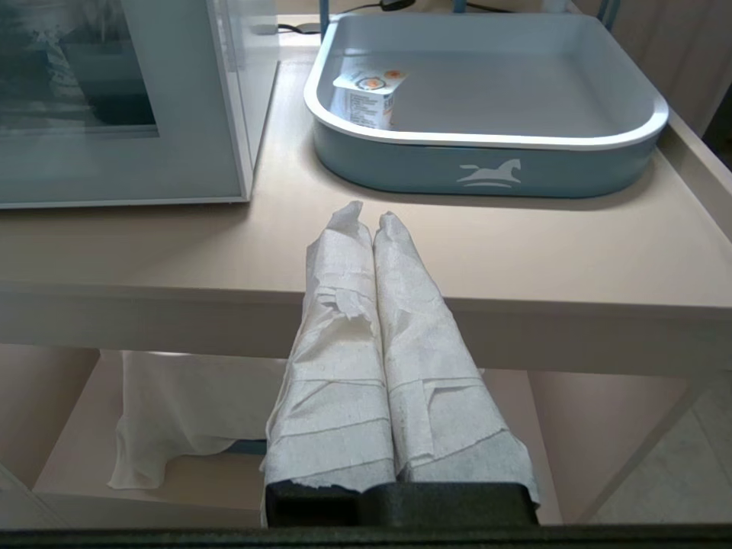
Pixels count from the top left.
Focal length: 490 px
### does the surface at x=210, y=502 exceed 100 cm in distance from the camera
no

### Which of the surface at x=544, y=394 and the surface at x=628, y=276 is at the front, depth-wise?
the surface at x=628, y=276

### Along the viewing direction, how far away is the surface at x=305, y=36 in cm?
76.6 cm

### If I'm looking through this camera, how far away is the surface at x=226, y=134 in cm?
39.7 cm

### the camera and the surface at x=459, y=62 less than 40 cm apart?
no

